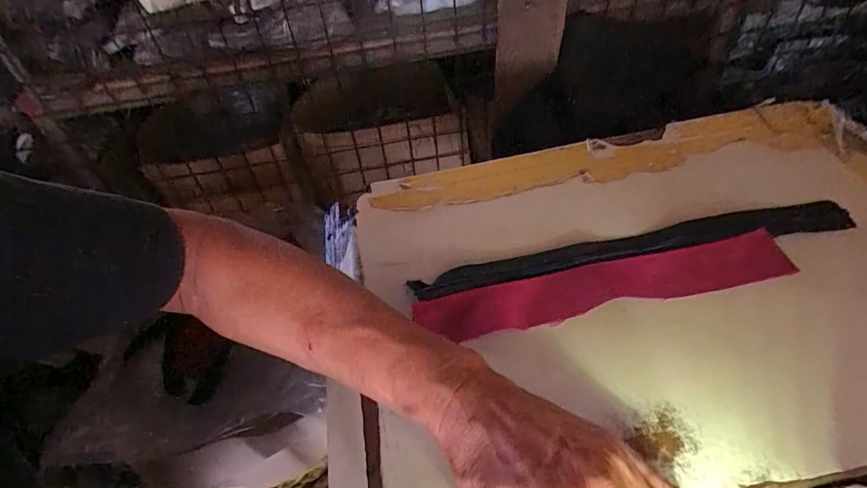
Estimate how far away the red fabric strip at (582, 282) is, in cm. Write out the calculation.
Opposite edges: (418, 323), (782, 250)
Real size ≈ 26.7 cm
Size in pixels = √((782 - 418)² + (323 - 250)²) = 371 px
Focal length ≈ 460 px
Distance from the camera = focal length × real size / size in pixels = 460 × 26.7 / 371 = 33.1 cm
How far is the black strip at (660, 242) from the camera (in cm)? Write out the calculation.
Opposite edges: (406, 285), (845, 210)
Real size ≈ 34.3 cm
Size in pixels = √((845 - 406)² + (285 - 210)²) = 445 px
Distance from the camera = focal length × real size / size in pixels = 460 × 34.3 / 445 = 35.5 cm
